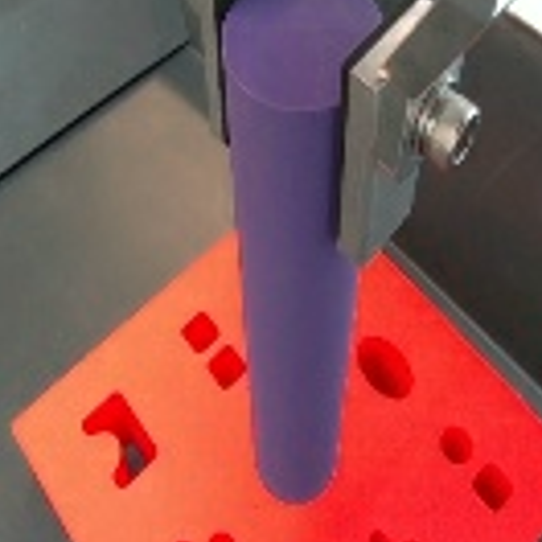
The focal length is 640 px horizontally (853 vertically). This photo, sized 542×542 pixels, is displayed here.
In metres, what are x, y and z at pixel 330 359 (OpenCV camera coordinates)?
(0.016, 0.018, 0.177)

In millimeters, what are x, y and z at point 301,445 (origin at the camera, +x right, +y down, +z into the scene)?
(10, 42, 204)

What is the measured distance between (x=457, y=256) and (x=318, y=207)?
335 millimetres

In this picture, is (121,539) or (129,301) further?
(129,301)

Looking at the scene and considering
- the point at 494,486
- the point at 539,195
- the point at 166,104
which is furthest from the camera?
the point at 166,104

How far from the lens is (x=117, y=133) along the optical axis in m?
0.538

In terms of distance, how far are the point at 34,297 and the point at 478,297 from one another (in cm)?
31.6

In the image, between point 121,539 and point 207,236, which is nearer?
point 121,539

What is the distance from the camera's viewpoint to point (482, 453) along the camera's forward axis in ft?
1.162

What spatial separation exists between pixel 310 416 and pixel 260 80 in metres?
0.094

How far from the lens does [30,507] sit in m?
0.389

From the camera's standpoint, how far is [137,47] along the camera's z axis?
56.9 centimetres

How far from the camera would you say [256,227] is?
0.144m

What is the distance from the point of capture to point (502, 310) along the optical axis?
17.12 inches

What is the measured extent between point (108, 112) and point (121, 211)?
8.7 cm

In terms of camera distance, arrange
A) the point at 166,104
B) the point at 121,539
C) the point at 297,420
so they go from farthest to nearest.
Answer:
the point at 166,104 > the point at 121,539 > the point at 297,420

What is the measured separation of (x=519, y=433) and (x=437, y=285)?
0.415ft

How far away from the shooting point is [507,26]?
372mm

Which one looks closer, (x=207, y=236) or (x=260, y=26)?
(x=260, y=26)

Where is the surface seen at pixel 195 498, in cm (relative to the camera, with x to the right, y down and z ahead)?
(-4.0, 9.1, 33.9)

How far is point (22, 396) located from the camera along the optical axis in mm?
425

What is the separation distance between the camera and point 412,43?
0.370ft

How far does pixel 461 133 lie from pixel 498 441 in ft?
0.913
